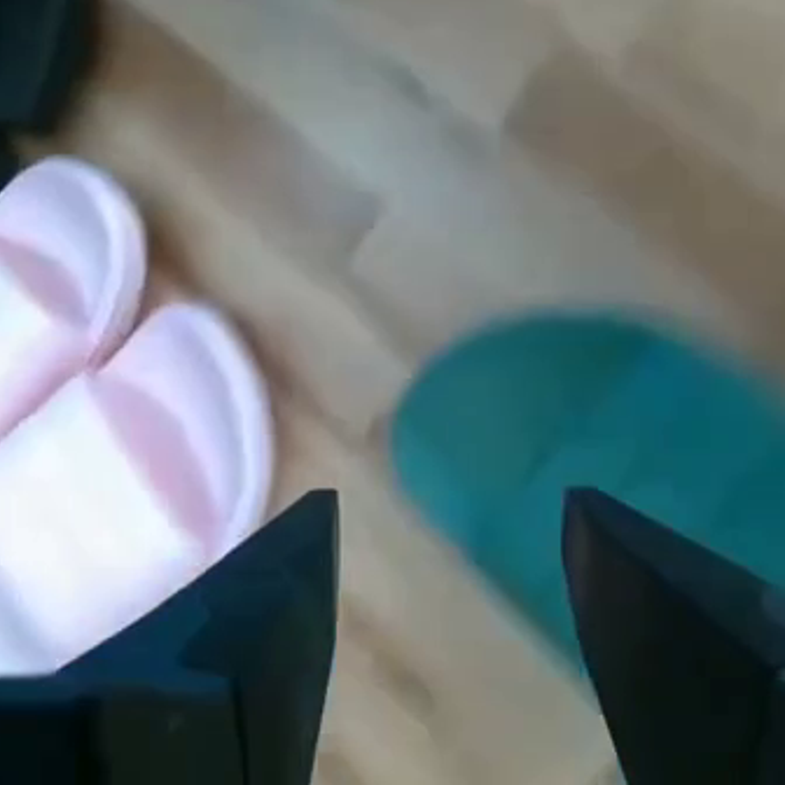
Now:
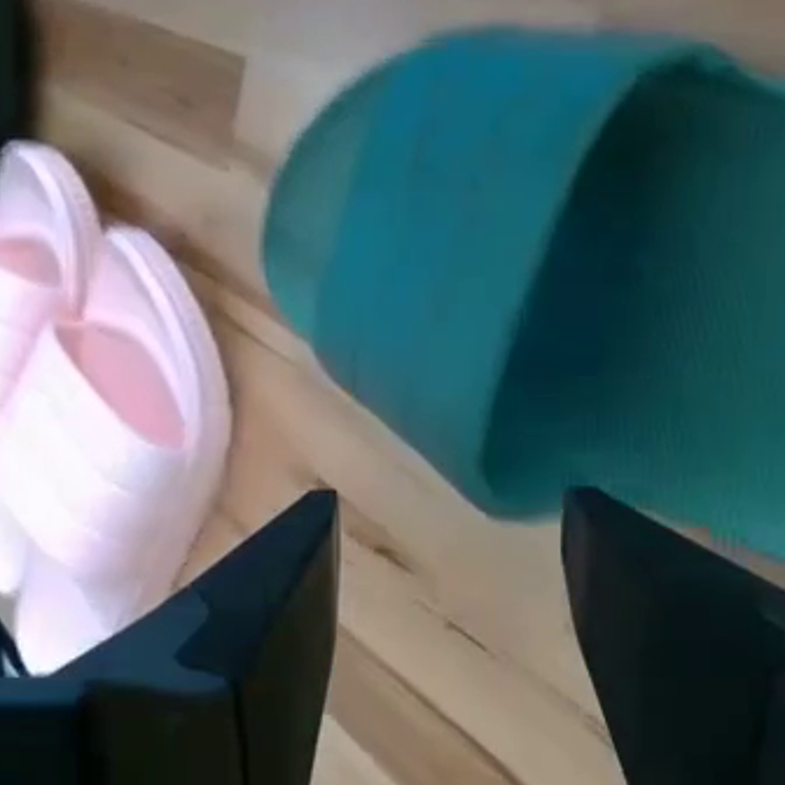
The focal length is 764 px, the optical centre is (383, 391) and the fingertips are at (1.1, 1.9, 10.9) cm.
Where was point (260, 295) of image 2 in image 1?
[340, 424]
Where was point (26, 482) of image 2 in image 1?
[24, 534]
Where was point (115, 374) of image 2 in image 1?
[148, 450]
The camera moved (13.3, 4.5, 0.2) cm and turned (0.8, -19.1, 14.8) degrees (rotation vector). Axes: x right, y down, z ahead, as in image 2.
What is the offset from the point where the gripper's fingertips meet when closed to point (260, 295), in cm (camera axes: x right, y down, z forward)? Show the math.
In image 1: (340, 424)
Lens distortion: small
With the camera's turn undone = (340, 424) rotated by (-0.8, 19.1, -14.8) degrees = (609, 413)
Shift in x = 609 − 260 = 349 px
Pixels from centre = 609 − 383 = 226 px
Depth = (focal length × move right − pixels from centre × move ahead) / shift = (764 × 13.3 − 226 × 0.2) / 349 = (10161.2 − 45.2) / 349 = 10116 / 349 = 29.0 cm
Right of the camera = (x − centre x) × depth / focal length = (260 − 383) × 29.0 / 764 = -4.7 cm
Down from the camera = (y − centre y) × depth / focal length = (295 − 391) × 29.0 / 764 = -3.6 cm
From the fingertips = (right, down, depth) − fingertips = (-4.7, -3.6, 29.0) − (1.1, 1.9, 10.9) = (-5.8, -5.5, 18.1) cm
Between the fingers? no
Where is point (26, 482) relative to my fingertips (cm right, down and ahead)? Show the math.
In image 1: (24, 534)
Lens distortion: small
With the camera's turn undone = (24, 534) rotated by (-0.8, 19.1, -14.8) degrees = (343, 582)
Shift in x = 343 − 26 = 317 px
Pixels from centre = 343 − 383 = -40 px
Depth = (focal length × move right − pixels from centre × move ahead) / shift = (764 × 13.3 − (-40) × 0.2) / 317 = (10161.2 − (-8)) / 317 = 10169.2 / 317 = 32.1 cm
Right of the camera ≈ -15.2 cm
Down from the camera ≈ 3.8 cm
From the fingertips = (right, down, depth) − fingertips = (-15.2, 3.8, 32.1) − (1.1, 1.9, 10.9) = (-16.3, 1.9, 21.2) cm
Between the fingers? no
